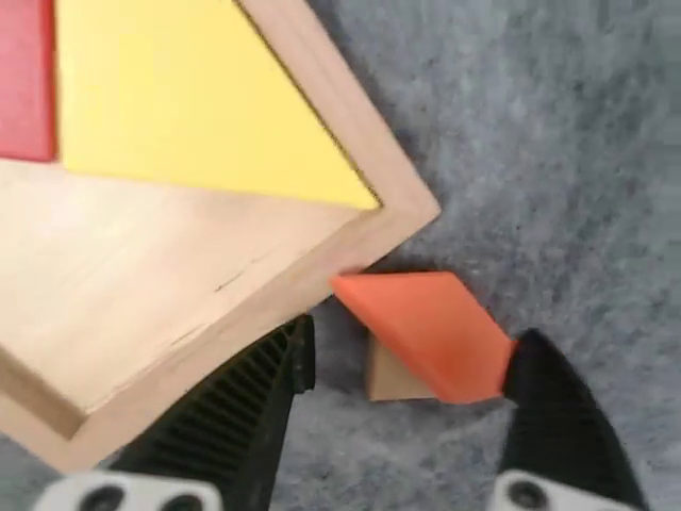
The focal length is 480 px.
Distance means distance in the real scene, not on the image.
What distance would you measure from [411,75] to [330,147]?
0.030 meters

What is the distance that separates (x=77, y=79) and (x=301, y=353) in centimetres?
7.6

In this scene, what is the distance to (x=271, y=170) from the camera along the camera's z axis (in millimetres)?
115

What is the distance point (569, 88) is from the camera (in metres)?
0.131

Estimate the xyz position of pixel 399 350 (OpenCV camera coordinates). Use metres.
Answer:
(0.017, 0.027, 0.128)

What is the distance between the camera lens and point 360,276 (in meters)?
0.122

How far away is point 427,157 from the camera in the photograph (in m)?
0.132

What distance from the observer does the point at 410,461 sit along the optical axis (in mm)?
169

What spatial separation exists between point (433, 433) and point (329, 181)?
10.0cm

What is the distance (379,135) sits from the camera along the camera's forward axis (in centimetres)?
11.4

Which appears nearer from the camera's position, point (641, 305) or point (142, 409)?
point (142, 409)

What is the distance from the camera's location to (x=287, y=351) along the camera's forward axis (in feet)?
0.368

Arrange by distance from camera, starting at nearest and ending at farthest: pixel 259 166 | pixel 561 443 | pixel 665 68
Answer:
1. pixel 561 443
2. pixel 259 166
3. pixel 665 68

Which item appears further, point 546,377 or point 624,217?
point 624,217

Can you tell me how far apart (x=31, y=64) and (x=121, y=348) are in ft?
0.234

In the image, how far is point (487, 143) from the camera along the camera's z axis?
0.437 feet

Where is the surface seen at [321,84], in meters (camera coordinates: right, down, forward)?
(-0.003, -0.037, 0.109)

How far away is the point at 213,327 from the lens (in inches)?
5.11

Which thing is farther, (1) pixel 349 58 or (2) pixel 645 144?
(2) pixel 645 144

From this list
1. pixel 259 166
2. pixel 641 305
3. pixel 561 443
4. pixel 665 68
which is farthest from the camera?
pixel 641 305

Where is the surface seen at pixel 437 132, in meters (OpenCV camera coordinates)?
(0.027, -0.031, 0.130)

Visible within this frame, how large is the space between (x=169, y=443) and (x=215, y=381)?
0.057ft

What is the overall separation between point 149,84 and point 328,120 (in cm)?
3.9
